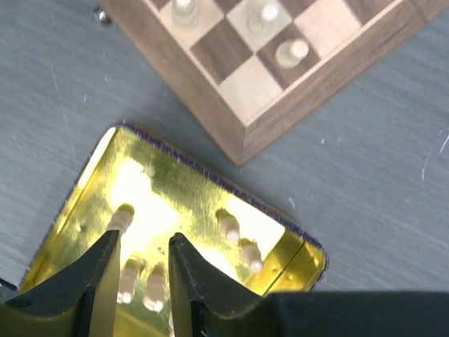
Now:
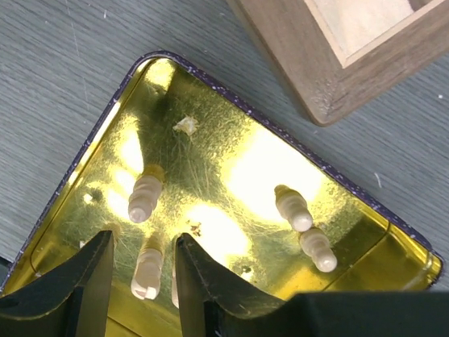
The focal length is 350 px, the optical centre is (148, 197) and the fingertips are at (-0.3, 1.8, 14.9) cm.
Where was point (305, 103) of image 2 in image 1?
[224, 151]
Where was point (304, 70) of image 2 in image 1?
[219, 130]
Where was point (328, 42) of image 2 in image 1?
[233, 111]
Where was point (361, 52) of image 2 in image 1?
[255, 116]
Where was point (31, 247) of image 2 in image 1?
[35, 271]
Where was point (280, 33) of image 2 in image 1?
[200, 108]
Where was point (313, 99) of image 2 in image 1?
[229, 148]
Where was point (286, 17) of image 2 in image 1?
[203, 98]
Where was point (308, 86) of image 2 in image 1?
[224, 140]
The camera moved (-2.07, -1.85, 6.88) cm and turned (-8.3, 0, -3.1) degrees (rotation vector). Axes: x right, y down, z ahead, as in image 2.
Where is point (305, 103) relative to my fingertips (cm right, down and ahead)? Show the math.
Same point in image 1: (224, 151)
Lens distortion: small
Corrected for the turn = (224, 151) rotated by (8.3, 0, 3.1) degrees = (230, 102)
Parallax in x = 230 − 305 = -75 px
Pixels from centre = 230 − 148 = 82 px
Depth = (focal length × move right − pixels from centre × move ahead) / parallax = (350 × (-2.07) − 82 × 6.88) / (-75) = (-724.5 − 564.16) / (-75) = -1288.66 / (-75) = 17.2 cm
Right of the camera = (x − centre x) × depth / focal length = (305 − 148) × 17.2 / 350 = 7.7 cm
Down from the camera = (y − centre y) × depth / focal length = (103 − 197) × 17.2 / 350 = -4.6 cm
From the fingertips = (right, down, depth) − fingertips = (7.7, -4.6, 17.2) − (-0.3, 1.8, 14.9) = (8.0, -6.4, 2.3) cm
Between the fingers? no
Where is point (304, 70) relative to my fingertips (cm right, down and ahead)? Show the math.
Same point in image 1: (219, 130)
Lens distortion: small
Corrected for the turn = (219, 130) rotated by (8.3, 0, 3.1) degrees = (227, 80)
Parallax in x = 227 − 304 = -77 px
Pixels from centre = 227 − 148 = 79 px
Depth = (focal length × move right − pixels from centre × move ahead) / parallax = (350 × (-2.07) − 79 × 6.88) / (-77) = (-724.5 − 543.52) / (-77) = -1268.02 / (-77) = 16.5 cm
Right of the camera = (x − centre x) × depth / focal length = (304 − 148) × 16.5 / 350 = 7.4 cm
Down from the camera = (y − centre y) × depth / focal length = (70 − 197) × 16.5 / 350 = -6.0 cm
From the fingertips = (right, down, depth) − fingertips = (7.4, -6.0, 16.5) − (-0.3, 1.8, 14.9) = (7.7, -7.8, 1.6) cm
Between the fingers? no
